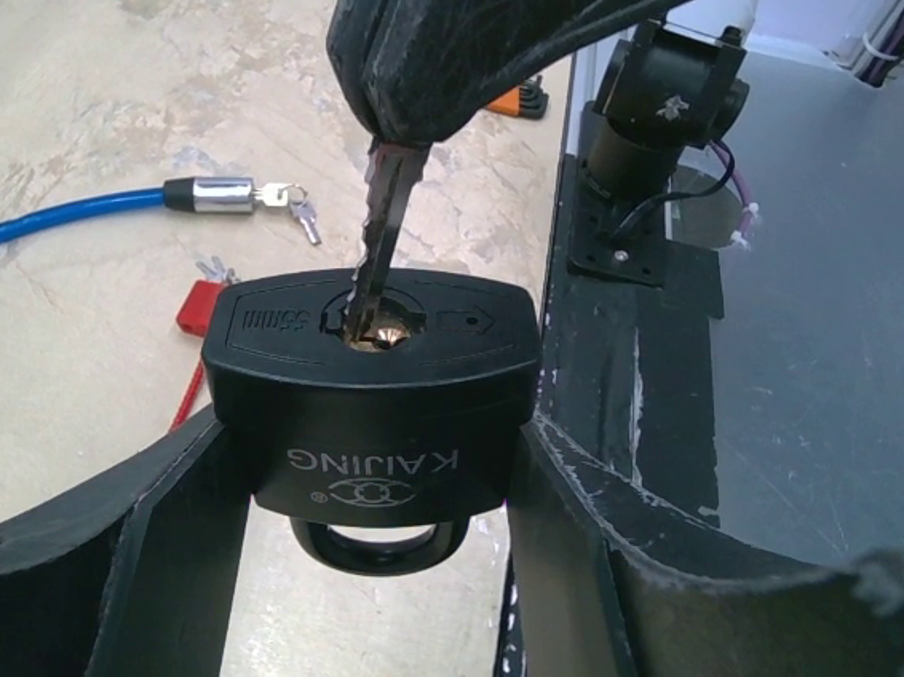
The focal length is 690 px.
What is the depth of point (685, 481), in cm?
39.8
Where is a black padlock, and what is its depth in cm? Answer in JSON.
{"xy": [374, 420], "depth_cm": 11.0}
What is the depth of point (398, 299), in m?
0.119
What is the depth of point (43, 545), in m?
0.071
